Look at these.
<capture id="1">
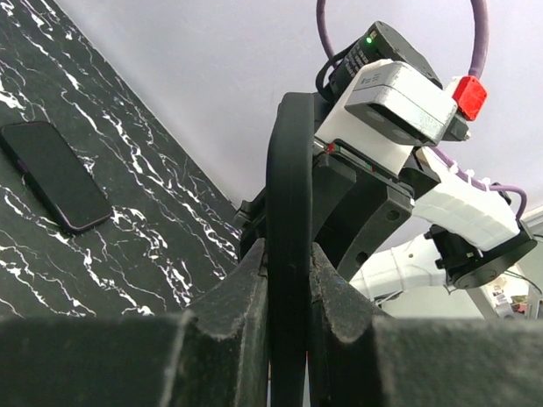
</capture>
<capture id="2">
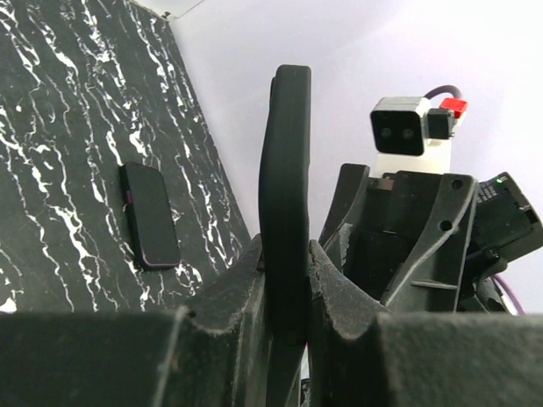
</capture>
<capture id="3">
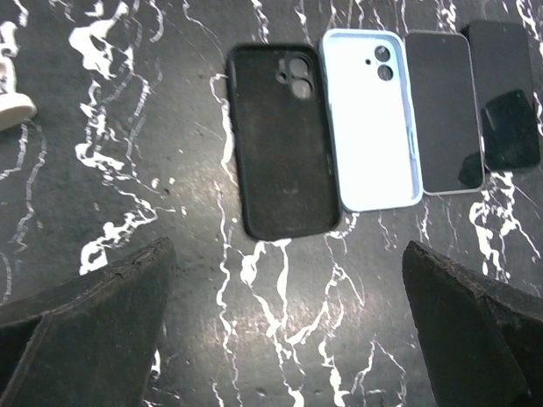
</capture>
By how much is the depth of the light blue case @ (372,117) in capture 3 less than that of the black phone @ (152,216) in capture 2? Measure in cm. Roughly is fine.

20 cm

